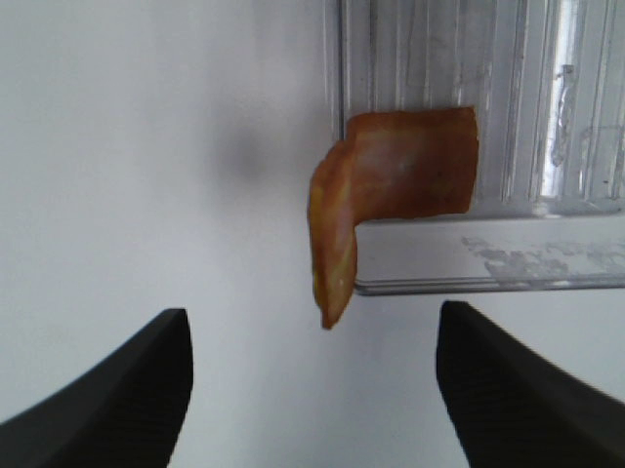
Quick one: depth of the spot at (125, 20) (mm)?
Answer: The camera is 178 mm from the spot at (125, 20).
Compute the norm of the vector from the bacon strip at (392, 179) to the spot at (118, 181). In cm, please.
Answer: Around 10.9 cm, point to point.
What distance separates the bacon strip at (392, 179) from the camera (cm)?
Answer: Looks like 19.2 cm.
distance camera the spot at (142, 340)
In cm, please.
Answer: Approximately 9.9 cm.
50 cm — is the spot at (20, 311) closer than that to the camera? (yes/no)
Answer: Yes.
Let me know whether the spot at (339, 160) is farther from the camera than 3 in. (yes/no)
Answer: Yes.
